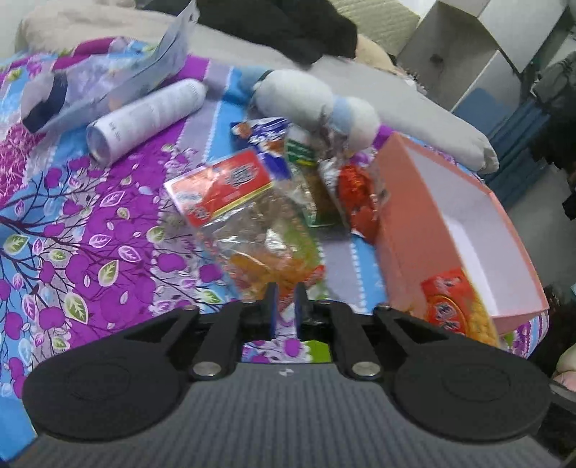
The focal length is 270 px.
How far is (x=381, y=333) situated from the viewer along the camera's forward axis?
0.082 meters

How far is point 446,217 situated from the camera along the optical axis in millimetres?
542

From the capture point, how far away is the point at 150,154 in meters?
0.307

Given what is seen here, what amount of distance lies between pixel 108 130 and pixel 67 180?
0.245ft

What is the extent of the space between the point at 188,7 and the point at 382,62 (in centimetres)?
104.8

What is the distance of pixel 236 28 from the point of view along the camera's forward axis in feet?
1.760

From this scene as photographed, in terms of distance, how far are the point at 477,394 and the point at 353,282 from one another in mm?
283

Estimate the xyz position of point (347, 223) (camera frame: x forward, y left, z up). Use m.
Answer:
(0.342, -0.077, 0.004)

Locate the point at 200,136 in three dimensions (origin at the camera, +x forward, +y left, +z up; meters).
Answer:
(0.364, 0.127, 0.130)

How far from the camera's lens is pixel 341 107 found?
426mm

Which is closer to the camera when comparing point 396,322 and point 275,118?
point 396,322

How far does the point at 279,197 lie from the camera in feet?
0.947

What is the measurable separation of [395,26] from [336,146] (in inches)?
73.93

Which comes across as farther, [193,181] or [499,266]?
[499,266]

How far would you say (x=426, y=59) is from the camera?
1.701 metres

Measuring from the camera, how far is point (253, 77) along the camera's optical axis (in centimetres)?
42.3

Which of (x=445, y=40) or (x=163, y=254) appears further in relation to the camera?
(x=445, y=40)

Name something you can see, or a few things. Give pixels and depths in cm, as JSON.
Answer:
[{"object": "floral bedspread", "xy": [89, 223], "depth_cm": 21.2}, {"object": "red label", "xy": [230, 185], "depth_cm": 26.2}]
